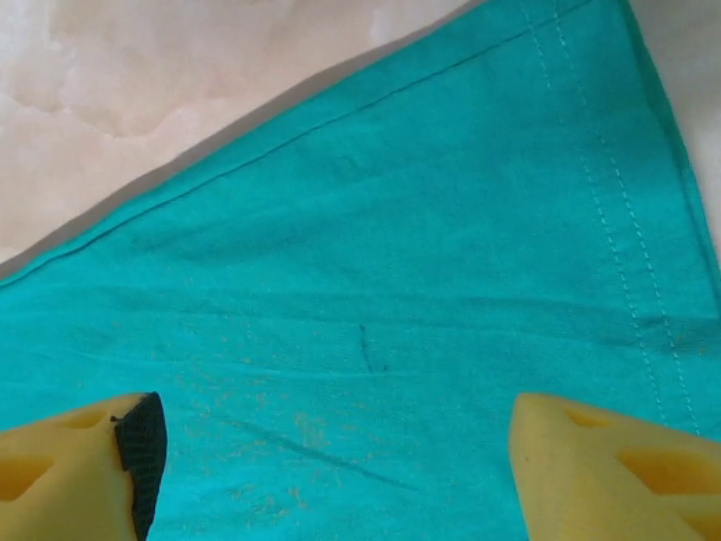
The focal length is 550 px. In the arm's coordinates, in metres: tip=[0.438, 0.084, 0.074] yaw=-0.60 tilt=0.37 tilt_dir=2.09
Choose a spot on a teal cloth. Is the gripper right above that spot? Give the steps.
Teal cloth: at (466, 229)
Going straight down, the gripper lands at: (410, 281)
Gap right in the picture: about 0.015 m
Gap up in the picture: about 0.016 m
Picture right, in the arm's axes = (cos(yaw), sin(yaw)) = (cos(-0.60), sin(-0.60)) = (0.825, -0.565)
Picture up, in the arm's axes = (-sin(yaw), cos(yaw)) = (0.565, 0.825)
Move = gap right * picture right + gap up * picture up = 0.015 * (0.825, -0.565) + 0.016 * (0.565, 0.825) = (0.021, 0.005) m
Target = tip + move = (0.438, 0.084) + (0.021, 0.005) = (0.459, 0.089) m
Length of the move = sqrt(0.021^2 + 0.005^2) = 0.022 m
Lined up (within 0.02 m)? 0.022 >= 0.02, so no
